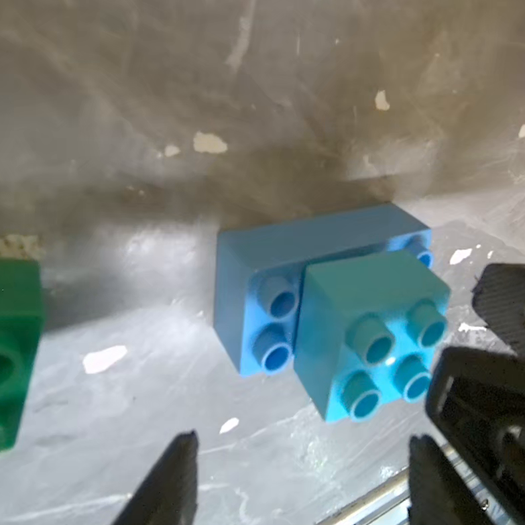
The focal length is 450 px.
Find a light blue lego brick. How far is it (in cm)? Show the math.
Position in the image: (375, 300)
Opposite edges: (298, 330), (437, 343)
Size in the image = √((437 - 298)² + (343 - 330)²) = 140 px
Physical size ≈ 3.5 cm
Distance from the camera = focal length × physical size / size in the image = 450 × 3.5 / 140 = 11.2 cm
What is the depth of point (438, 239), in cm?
17.6
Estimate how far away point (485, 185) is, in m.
0.179
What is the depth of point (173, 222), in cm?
11.3
